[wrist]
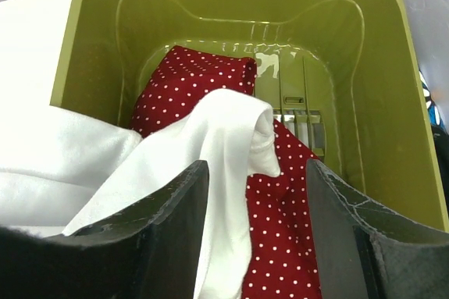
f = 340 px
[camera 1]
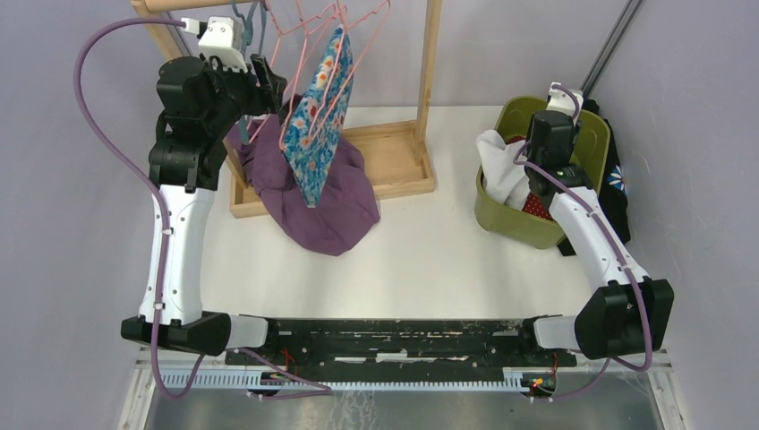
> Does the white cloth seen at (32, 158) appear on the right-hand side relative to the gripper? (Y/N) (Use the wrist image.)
N
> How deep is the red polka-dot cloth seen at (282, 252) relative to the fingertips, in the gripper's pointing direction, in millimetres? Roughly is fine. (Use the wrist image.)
19 millimetres
